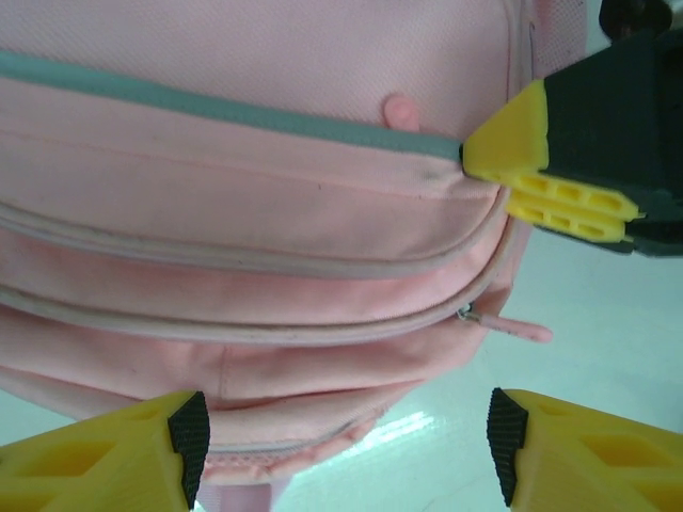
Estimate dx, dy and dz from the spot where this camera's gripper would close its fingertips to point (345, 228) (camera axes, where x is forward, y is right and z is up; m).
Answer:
(0.078, 0.000, 0.046)

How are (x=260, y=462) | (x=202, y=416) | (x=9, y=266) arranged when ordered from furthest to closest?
(x=260, y=462) > (x=9, y=266) > (x=202, y=416)

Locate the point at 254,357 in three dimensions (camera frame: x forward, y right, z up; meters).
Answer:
(0.174, -0.036, -0.043)

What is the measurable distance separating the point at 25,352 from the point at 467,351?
0.190 meters

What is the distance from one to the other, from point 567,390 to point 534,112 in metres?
0.259

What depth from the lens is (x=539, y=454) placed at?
0.235ft

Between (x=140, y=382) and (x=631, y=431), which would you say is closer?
(x=631, y=431)

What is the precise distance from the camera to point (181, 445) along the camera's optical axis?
0.266 feet

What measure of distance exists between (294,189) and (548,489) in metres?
0.128

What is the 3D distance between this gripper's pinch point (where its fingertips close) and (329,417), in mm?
97

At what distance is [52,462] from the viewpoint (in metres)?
0.066

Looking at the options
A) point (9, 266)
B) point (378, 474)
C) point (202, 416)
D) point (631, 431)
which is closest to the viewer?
point (631, 431)

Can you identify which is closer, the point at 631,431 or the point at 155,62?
the point at 631,431

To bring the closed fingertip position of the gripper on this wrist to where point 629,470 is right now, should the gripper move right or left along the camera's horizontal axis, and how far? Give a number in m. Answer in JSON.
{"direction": "right", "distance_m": 0.039}

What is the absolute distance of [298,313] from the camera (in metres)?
0.168

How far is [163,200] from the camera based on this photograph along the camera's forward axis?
0.154 m

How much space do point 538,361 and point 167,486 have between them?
0.301 meters

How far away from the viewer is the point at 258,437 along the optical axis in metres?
0.176

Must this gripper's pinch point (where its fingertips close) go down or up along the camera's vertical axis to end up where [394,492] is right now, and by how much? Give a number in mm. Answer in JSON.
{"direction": "down", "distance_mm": 118}

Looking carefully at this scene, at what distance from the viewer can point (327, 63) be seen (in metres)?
0.169

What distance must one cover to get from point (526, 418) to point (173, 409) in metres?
0.066

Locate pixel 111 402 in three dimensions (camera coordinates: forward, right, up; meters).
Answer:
(0.162, -0.090, -0.058)

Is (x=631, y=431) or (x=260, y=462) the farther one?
(x=260, y=462)

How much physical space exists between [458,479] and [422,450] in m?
0.037

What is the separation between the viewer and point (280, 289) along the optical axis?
0.543ft

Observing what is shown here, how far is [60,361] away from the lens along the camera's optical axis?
154mm

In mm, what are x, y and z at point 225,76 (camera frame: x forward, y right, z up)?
(159, -44, 68)
